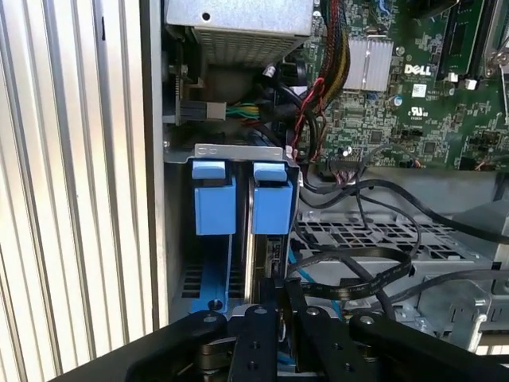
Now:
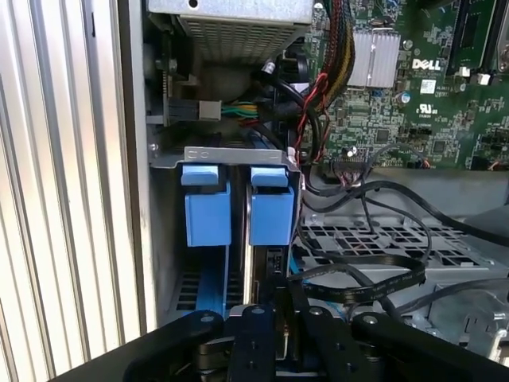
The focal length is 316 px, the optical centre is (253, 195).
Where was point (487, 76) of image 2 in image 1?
[474, 82]
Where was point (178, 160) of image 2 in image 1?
[189, 156]
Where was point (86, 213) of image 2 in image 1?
[93, 208]
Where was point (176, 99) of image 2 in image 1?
[186, 101]
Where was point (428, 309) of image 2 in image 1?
[417, 299]
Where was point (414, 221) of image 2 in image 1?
[406, 218]
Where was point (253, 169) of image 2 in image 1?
[255, 164]
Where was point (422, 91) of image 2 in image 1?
[414, 94]
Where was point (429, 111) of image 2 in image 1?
[420, 113]
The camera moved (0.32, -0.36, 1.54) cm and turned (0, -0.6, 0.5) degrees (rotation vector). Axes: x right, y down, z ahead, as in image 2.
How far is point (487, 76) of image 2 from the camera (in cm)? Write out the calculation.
Same point in image 1: (474, 82)
Lens distortion: small
Corrected for the turn = (474, 82) rotated by (0, 0.6, -0.5) degrees = (478, 79)
Disparity in x = 478 − 487 = -9 px, too small to triangulate
Estimated depth ≈ 26.7 cm
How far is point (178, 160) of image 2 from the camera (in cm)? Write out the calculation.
Same point in image 1: (189, 156)
Lens distortion: small
Corrected for the turn = (189, 156) rotated by (0, 0.6, -0.5) degrees = (192, 157)
Disparity in x = 192 − 178 = 14 px
Pixels from centre = 192 − 253 = -61 px
Depth = (focal length × move right − pixels from centre × move ahead) ÷ disparity = (316 × 0.32 − (-61) × 1.54) ÷ 14 = (101.12 − (-93.94)) ÷ 14 = 195.06 ÷ 14 = 13.9 cm
